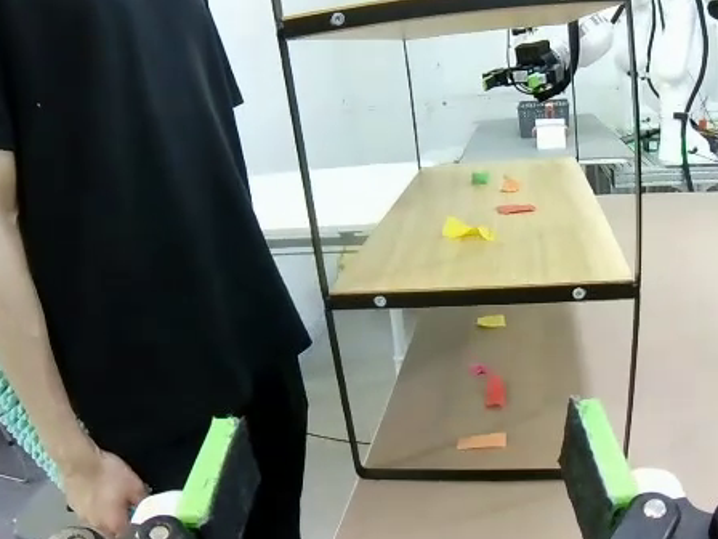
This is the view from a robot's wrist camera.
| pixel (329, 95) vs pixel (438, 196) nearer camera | Pixel (438, 196). |
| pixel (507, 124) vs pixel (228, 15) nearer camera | Pixel (507, 124). |
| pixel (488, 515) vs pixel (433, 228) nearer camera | Pixel (488, 515). |
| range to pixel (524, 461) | 42.6cm. |
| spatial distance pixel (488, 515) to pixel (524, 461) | 6.5cm. |
